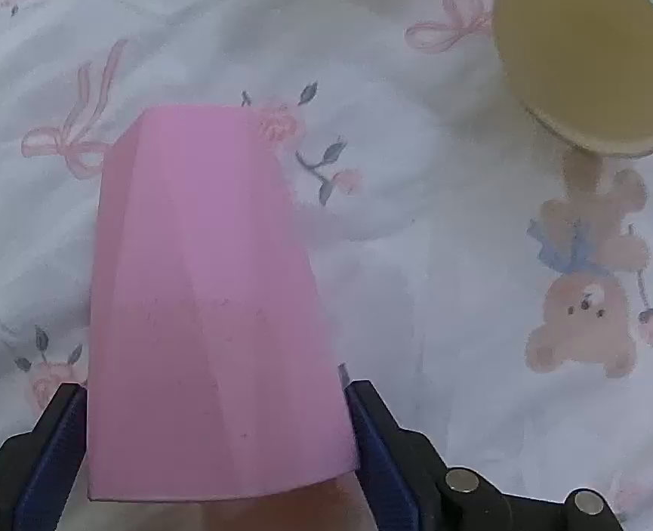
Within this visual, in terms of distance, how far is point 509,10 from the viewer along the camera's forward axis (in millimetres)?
126

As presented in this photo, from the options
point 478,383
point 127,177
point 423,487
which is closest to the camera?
point 423,487

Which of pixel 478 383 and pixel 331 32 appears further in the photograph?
pixel 331 32

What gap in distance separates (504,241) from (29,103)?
0.196 metres

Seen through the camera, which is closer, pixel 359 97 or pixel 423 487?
pixel 423 487

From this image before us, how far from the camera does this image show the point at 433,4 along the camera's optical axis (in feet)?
0.540

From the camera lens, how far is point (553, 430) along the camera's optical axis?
12.6 centimetres

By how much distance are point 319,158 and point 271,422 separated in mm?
97

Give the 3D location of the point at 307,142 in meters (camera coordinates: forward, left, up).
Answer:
(0.157, 0.006, 0.042)

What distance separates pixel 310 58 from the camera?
163 mm

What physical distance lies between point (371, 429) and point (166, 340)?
4.7 cm

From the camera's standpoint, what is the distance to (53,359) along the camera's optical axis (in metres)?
0.139

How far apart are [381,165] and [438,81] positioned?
1.62 inches

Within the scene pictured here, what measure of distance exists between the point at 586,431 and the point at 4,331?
20.4 cm

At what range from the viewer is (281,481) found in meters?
0.082

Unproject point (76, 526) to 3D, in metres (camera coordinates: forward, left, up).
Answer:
(0.121, 0.078, -0.089)

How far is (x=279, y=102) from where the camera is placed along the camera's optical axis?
16.0 cm

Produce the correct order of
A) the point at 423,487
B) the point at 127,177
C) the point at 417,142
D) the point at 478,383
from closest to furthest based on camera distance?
the point at 423,487
the point at 127,177
the point at 478,383
the point at 417,142

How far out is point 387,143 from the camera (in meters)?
0.155

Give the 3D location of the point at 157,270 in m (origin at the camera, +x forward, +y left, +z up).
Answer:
(0.094, 0.036, -0.001)

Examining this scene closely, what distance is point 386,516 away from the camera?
0.275 feet

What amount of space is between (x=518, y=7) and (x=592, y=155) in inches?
2.32
